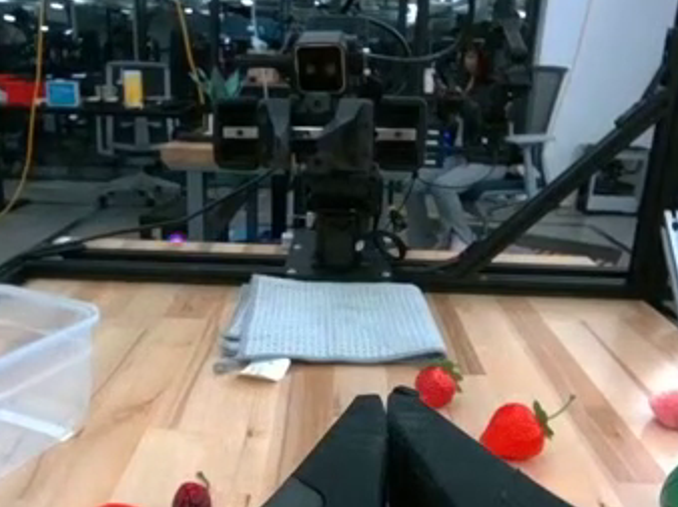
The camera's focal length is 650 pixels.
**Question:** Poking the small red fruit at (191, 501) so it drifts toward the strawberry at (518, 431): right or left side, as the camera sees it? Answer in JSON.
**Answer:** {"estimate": "left"}

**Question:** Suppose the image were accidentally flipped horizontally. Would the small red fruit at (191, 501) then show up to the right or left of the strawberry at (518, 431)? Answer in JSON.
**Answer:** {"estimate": "right"}

